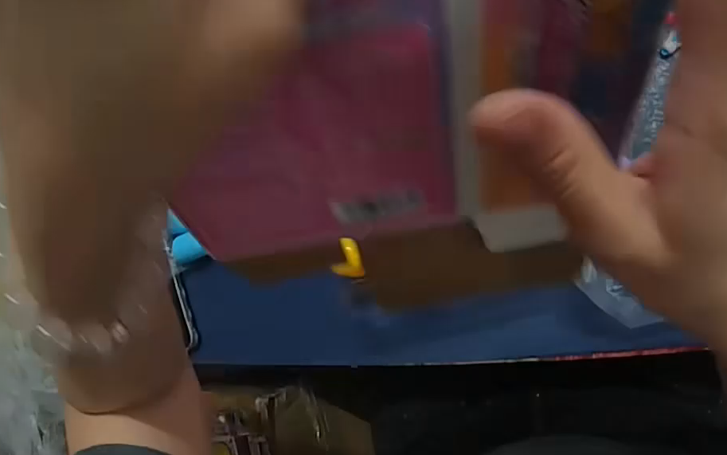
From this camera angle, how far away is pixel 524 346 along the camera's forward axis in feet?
1.311

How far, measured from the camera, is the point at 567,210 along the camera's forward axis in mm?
111

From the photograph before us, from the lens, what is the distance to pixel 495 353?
1.324 ft

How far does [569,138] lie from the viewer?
102 millimetres

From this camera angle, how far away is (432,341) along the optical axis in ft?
1.409
